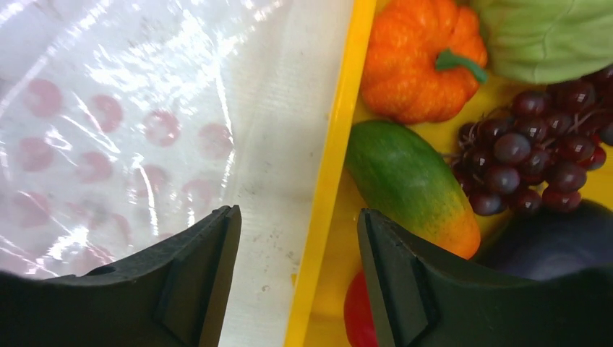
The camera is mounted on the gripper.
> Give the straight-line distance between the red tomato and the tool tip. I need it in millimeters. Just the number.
108
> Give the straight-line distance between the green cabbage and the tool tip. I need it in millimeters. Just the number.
160
